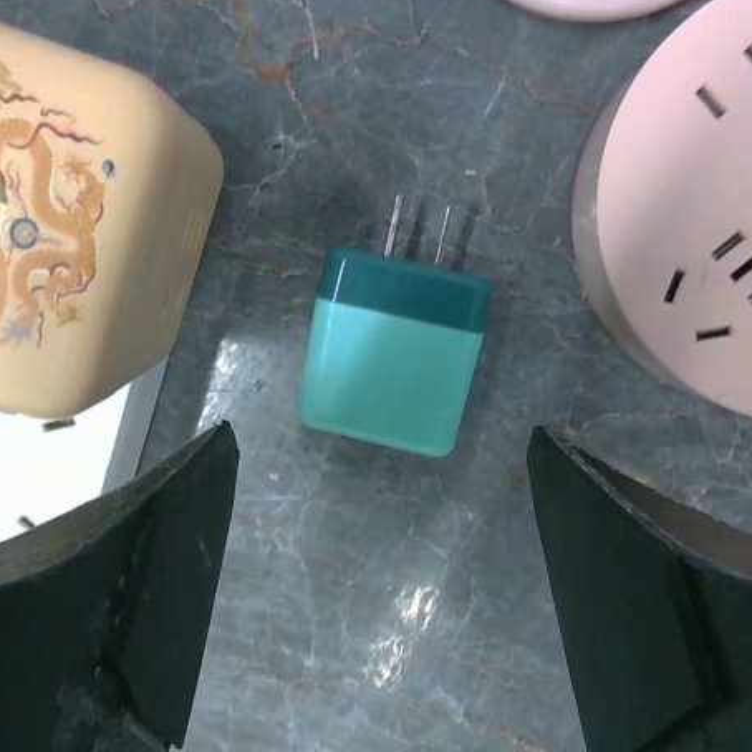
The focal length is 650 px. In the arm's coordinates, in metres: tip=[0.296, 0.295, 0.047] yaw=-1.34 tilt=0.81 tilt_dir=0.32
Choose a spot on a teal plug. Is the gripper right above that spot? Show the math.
Teal plug: pixel (400, 325)
Spot straight below the gripper: (386, 440)
Gap right in the image ≈ 0.003 m
Gap up in the image ≈ 0.028 m
Image right, in the arm's axes = (cos(yaw), sin(yaw)) = (cos(-1.34), sin(-1.34)) = (0.229, -0.973)
Image up, in the arm's axes = (-sin(yaw), cos(yaw)) = (0.973, 0.229)
Move = gap right × image right + gap up × image up = 0.003 × (0.229, -0.973) + 0.028 × (0.973, 0.229) = (0.028, 0.003) m
Goal = tip + move = (0.296, 0.295) + (0.028, 0.003) = (0.324, 0.298) m
Distance to move = √(0.028² + 0.003²) = 0.028 m
Lined up (within 0.02 m)? 0.028 ≥ 0.02, so no
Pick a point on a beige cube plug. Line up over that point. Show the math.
Beige cube plug: pixel (42, 189)
Spot straight below the gripper: (386, 440)
Gap right in the image ≈ -0.045 m
Gap up in the image ≈ 0.049 m
Image right, in the arm's axes = (cos(yaw), sin(yaw)) = (cos(-1.34), sin(-1.34)) = (0.229, -0.973)
Image up, in the arm's axes = (-sin(yaw), cos(yaw)) = (0.973, 0.229)
Move = gap right × image right + gap up × image up = -0.045 × (0.229, -0.973) + 0.049 × (0.973, 0.229) = (0.037, 0.055) m
Goal = tip + move = (0.296, 0.295) + (0.037, 0.055) = (0.333, 0.350) m
Distance to move = √(0.037² + 0.055²) = 0.066 m
Lined up before moving (within 0.02 m)? 0.066 ≥ 0.02, so no
